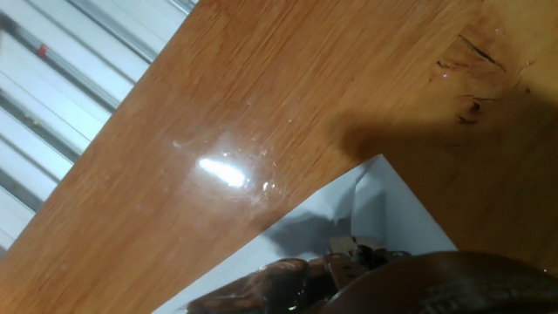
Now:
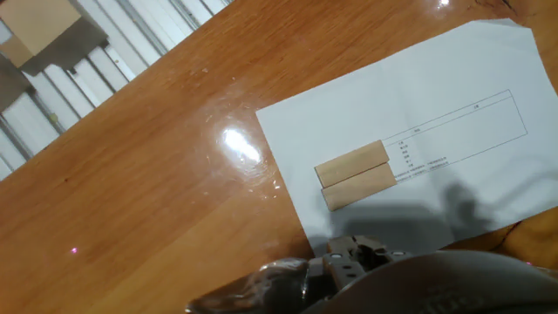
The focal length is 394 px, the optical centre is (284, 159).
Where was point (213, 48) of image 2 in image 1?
[68, 233]
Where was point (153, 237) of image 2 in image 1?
out of view
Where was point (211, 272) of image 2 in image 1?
out of view
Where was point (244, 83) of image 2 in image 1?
[127, 272]
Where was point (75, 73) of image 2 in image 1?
out of view
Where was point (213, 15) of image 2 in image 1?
[57, 183]
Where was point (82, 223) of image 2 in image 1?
out of view
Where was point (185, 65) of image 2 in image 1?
[35, 268]
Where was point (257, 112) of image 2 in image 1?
[156, 311]
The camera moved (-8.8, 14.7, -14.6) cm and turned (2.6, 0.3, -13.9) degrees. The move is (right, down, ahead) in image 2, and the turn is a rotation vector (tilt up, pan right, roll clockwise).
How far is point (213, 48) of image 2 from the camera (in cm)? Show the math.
Same point in image 1: (68, 233)
Lens distortion: small
Without the rotation = (68, 233) rotated by (-2.6, -0.3, 13.9) degrees = (50, 197)
Shift in x = 50 − 213 = -163 px
Pixels from centre = 50 − 284 = -234 px
Depth = (focal length × move right − pixels from centre × move ahead) ÷ shift = (394 × (-8.8) − (-234) × (-14.6)) ÷ (-163) = (-3467.2 − 3416.4) ÷ (-163) = -6883.6 ÷ (-163) = 42.2 cm
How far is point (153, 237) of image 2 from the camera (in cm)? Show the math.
Same point in image 1: out of view, so can't triangulate
Estimated depth ≈ 41.8 cm
